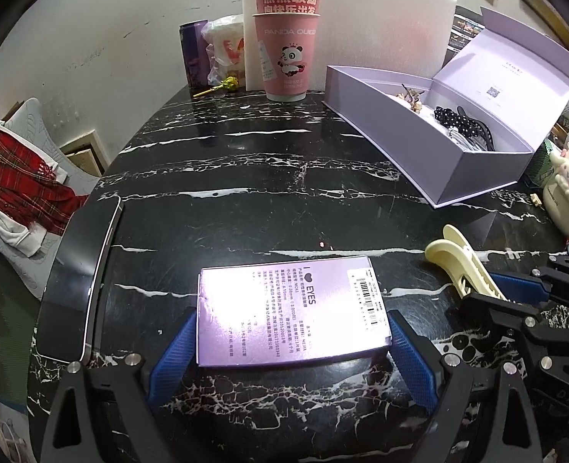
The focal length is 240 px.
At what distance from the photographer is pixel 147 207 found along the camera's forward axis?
17.0 cm

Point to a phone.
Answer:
(81,280)

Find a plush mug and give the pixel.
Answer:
(567,192)

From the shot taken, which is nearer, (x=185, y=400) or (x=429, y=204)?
(x=185, y=400)

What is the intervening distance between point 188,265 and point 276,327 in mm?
72

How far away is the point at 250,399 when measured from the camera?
0.295 ft

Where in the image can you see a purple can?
(194,54)

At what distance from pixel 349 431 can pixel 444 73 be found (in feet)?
1.628

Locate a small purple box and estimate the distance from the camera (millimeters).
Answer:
(292, 311), 102 millimeters

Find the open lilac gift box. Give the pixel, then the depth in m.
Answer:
[426,135], 0.154 m

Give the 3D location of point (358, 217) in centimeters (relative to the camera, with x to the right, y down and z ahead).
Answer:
(5.2, -1.0, 15.9)

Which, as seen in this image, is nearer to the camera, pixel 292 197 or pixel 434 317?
pixel 434 317

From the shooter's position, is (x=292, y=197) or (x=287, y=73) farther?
(x=287, y=73)

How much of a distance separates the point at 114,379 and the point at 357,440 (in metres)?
0.107

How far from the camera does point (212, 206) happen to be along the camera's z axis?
0.552 feet

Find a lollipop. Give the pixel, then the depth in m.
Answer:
(227, 84), 0.324 m

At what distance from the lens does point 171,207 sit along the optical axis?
6.66 inches

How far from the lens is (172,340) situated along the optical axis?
0.264 ft

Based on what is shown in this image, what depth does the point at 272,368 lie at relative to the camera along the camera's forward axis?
0.328 feet

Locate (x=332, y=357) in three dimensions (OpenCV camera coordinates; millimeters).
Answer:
(21, 55, 91)

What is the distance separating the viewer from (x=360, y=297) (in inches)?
4.15

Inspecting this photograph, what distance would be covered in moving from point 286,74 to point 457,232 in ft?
0.885

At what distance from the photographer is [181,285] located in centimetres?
12.8
